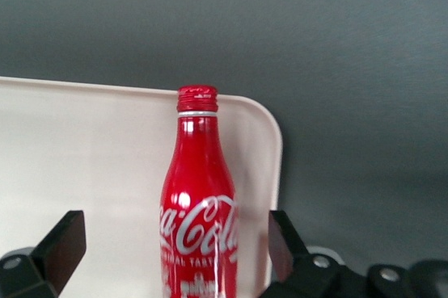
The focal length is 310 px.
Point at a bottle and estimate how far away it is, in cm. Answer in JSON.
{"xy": [198, 189], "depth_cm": 19.5}
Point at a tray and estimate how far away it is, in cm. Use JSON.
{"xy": [52, 157], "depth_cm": 26.8}
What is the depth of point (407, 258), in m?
0.217
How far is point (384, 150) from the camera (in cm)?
22.7
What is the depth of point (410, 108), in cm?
22.8
